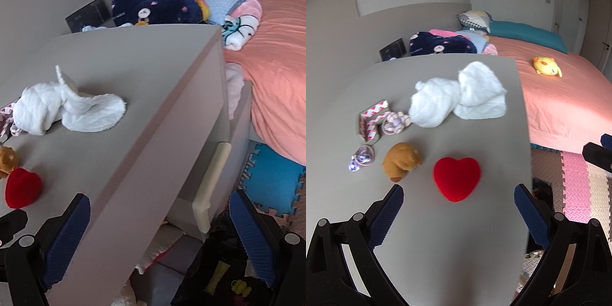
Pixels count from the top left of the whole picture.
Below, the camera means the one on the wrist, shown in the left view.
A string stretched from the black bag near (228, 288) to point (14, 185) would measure 29.9 inches.
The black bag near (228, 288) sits 25.6 inches from the camera.
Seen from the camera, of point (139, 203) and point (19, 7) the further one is point (19, 7).
